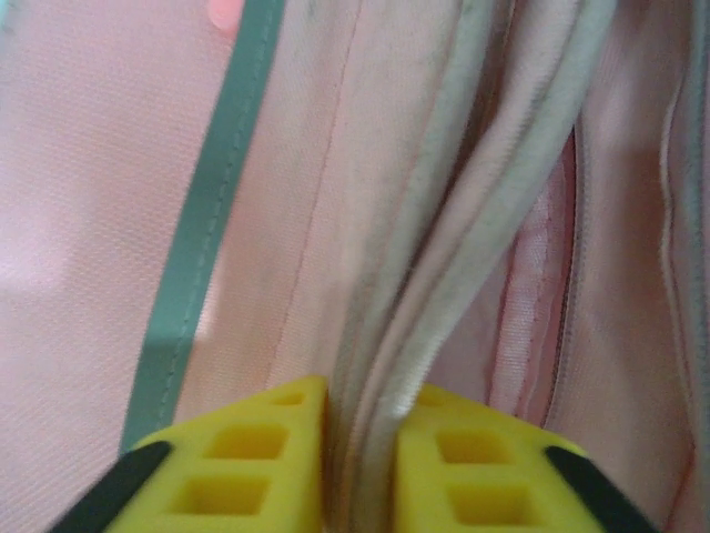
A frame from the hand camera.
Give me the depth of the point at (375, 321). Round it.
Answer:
8 cm from the camera.
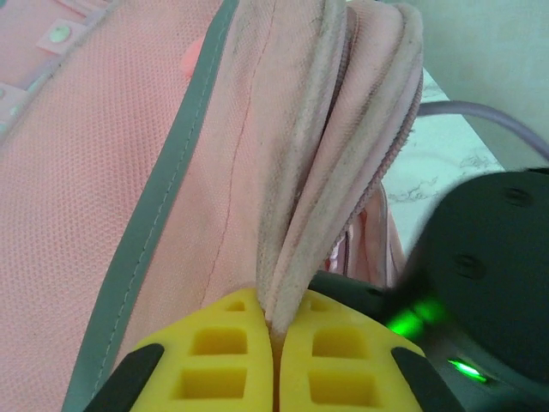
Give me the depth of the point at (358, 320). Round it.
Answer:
7 cm from the camera.
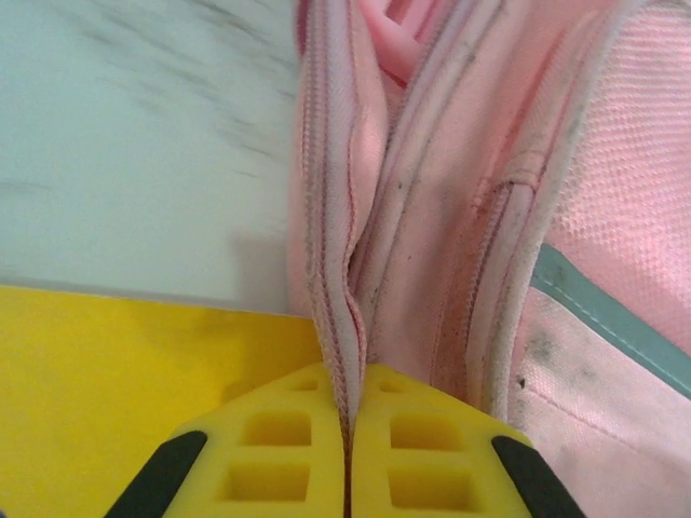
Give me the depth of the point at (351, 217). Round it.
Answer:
9 cm from the camera.
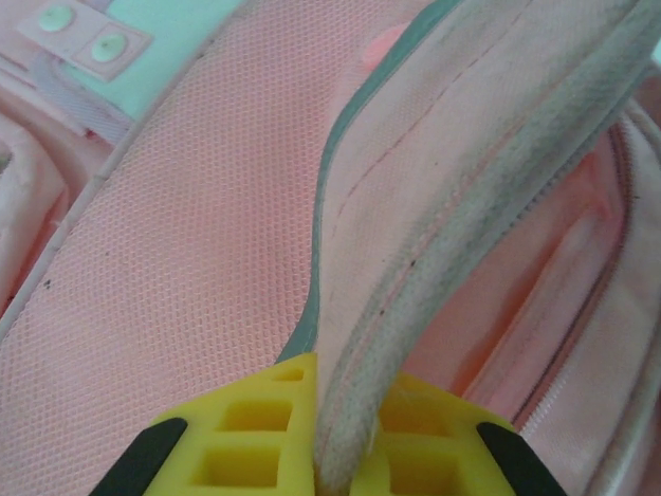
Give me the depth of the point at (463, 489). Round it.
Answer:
5 cm from the camera.
